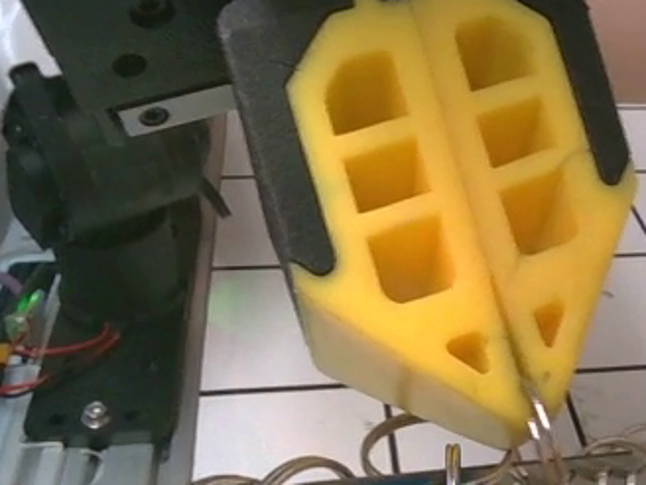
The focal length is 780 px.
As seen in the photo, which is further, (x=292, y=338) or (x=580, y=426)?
(x=292, y=338)

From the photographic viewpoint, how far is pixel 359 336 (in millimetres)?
104

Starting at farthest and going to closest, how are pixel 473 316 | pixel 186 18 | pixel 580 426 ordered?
1. pixel 580 426
2. pixel 186 18
3. pixel 473 316

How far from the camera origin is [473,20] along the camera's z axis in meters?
0.109

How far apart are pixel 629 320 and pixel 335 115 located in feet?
1.320

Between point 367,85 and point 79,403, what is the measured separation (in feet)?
1.114

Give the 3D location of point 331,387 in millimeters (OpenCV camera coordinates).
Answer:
(6, 78, 423)

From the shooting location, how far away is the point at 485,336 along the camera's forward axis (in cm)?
10.4

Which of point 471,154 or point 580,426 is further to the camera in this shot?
point 580,426

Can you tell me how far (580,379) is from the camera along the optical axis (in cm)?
42.4

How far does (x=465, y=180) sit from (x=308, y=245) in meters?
0.024

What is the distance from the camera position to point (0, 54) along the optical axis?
0.371 m

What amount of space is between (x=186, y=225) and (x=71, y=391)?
0.137 m

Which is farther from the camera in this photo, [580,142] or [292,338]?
[292,338]

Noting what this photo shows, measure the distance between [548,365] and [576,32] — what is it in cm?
4.9

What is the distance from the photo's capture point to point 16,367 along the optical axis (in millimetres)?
430

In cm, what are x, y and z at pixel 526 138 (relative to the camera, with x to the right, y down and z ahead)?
(3.1, -1.6, 11.4)

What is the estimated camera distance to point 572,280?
0.106 m

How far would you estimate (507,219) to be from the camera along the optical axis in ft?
0.349

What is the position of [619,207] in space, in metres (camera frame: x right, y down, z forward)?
(0.043, -0.005, 0.108)

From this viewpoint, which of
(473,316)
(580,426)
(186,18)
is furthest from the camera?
(580,426)

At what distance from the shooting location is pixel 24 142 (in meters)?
0.371
